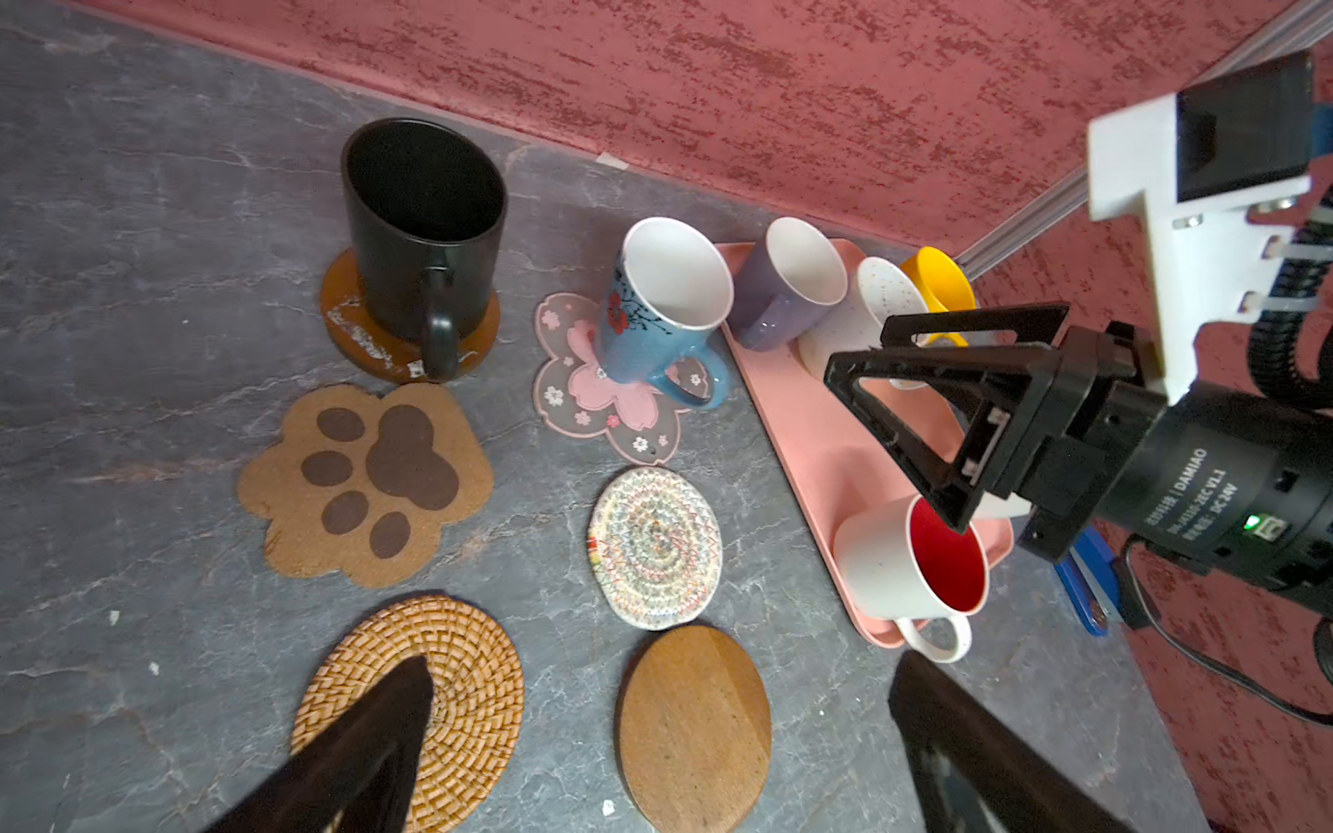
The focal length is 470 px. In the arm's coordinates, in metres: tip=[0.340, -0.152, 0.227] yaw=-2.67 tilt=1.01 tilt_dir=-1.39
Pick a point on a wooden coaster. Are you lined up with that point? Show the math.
Wooden coaster: pixel (693, 727)
Spot straight below the gripper: (500, 680)
Gap right in the picture ≈ 0.121 m
Gap up in the picture ≈ -0.026 m
Picture right, in the arm's axes = (cos(yaw), sin(yaw)) = (cos(-2.67), sin(-2.67)) = (-0.891, -0.454)
Picture up, in the arm's axes = (-sin(yaw), cos(yaw)) = (0.454, -0.891)
Move = gap right * picture right + gap up * picture up = 0.121 * (-0.891, -0.454) + (-0.026) * (0.454, -0.891) = (-0.120, -0.032) m
Target = tip + move = (0.340, -0.152) + (-0.120, -0.032) = (0.220, -0.184) m
Length of the move = sqrt((-0.120)^2 + (-0.032)^2) = 0.124 m
Lined up (within 0.02 m)? 0.124 >= 0.02, so no
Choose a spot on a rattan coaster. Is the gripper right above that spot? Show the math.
Rattan coaster: pixel (476, 693)
Spot straight below the gripper: (500, 680)
Gap right in the picture ≈ -0.012 m
Gap up in the picture ≈ -0.005 m
Picture right, in the arm's axes = (cos(yaw), sin(yaw)) = (cos(-2.67), sin(-2.67)) = (-0.891, -0.454)
Picture up, in the arm's axes = (-sin(yaw), cos(yaw)) = (0.454, -0.891)
Move = gap right * picture right + gap up * picture up = -0.012 * (-0.891, -0.454) + (-0.005) * (0.454, -0.891) = (0.008, 0.010) m
Target = tip + move = (0.340, -0.152) + (0.008, 0.010) = (0.348, -0.142) m
Length of the move = sqrt(0.008^2 + 0.010^2) = 0.013 m
Lined up (within 0.02 m)? 0.013 < 0.02, so yes
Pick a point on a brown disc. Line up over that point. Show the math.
Brown disc: pixel (346, 325)
Spot straight below the gripper: (500, 680)
Gap right in the picture ≈ -0.123 m
Gap up in the picture ≈ 0.187 m
Picture right, in the arm's axes = (cos(yaw), sin(yaw)) = (cos(-2.67), sin(-2.67)) = (-0.891, -0.454)
Picture up, in the arm's axes = (-sin(yaw), cos(yaw)) = (0.454, -0.891)
Move = gap right * picture right + gap up * picture up = -0.123 * (-0.891, -0.454) + 0.187 * (0.454, -0.891) = (0.194, -0.111) m
Target = tip + move = (0.340, -0.152) + (0.194, -0.111) = (0.534, -0.263) m
Length of the move = sqrt(0.194^2 + (-0.111)^2) = 0.224 m
Lined up to begin with (within 0.02 m)? 0.224 >= 0.02, so no
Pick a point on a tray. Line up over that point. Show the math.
Tray: pixel (814, 446)
Spot straight below the gripper: (500, 680)
Gap right in the picture ≈ 0.261 m
Gap up in the picture ≈ 0.181 m
Picture right, in the arm's axes = (cos(yaw), sin(yaw)) = (cos(-2.67), sin(-2.67)) = (-0.891, -0.454)
Picture up, in the arm's axes = (-sin(yaw), cos(yaw)) = (0.454, -0.891)
Move = gap right * picture right + gap up * picture up = 0.261 * (-0.891, -0.454) + 0.181 * (0.454, -0.891) = (-0.150, -0.280) m
Target = tip + move = (0.340, -0.152) + (-0.150, -0.280) = (0.190, -0.432) m
Length of the move = sqrt((-0.150)^2 + (-0.280)^2) = 0.318 m
Lined up to begin with (within 0.02 m)? 0.318 >= 0.02, so no
